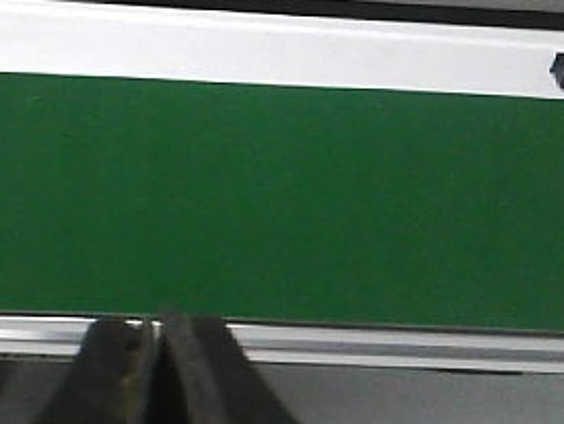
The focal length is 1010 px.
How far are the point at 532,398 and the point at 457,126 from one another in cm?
12.4

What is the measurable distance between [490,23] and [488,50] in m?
0.036

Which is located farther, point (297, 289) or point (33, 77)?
point (33, 77)

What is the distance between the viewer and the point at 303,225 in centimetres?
41.6

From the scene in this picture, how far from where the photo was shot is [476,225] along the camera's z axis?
432 mm

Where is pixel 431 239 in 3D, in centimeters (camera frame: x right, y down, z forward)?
(6.0, 1.1, 42.2)

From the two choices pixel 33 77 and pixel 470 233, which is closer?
pixel 470 233

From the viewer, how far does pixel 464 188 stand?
44.9cm

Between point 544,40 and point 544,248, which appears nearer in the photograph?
point 544,248

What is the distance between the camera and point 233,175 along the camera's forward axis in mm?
431

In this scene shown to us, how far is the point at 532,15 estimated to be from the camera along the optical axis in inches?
27.10

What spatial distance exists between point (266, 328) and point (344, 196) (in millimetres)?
82

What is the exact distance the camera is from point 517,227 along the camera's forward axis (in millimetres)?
435

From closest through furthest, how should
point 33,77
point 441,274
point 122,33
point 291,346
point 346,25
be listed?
point 291,346 → point 441,274 → point 33,77 → point 122,33 → point 346,25

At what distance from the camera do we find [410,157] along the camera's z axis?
18.07 inches

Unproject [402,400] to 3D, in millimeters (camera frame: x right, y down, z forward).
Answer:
(50, 80, 448)

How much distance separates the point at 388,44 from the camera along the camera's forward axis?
0.652 m

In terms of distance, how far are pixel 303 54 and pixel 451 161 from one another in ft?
0.632

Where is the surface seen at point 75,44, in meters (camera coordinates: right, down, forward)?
(-0.125, -0.102, 0.601)

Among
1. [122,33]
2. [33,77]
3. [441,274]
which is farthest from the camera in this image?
[122,33]

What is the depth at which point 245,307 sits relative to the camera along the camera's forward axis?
0.379m

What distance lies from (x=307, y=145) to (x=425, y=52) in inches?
8.75

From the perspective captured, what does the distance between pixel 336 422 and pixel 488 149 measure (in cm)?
14.2
